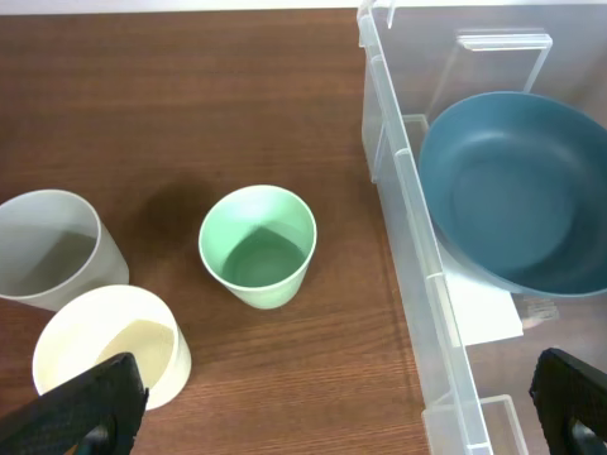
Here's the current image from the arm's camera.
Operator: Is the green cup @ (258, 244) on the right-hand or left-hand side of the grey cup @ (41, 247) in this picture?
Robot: right
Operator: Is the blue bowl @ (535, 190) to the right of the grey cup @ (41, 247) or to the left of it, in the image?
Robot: right
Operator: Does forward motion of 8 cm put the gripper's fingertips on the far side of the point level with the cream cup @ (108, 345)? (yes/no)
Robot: no
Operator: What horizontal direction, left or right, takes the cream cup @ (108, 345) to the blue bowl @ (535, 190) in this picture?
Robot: right
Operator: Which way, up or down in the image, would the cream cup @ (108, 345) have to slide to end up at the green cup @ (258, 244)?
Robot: up
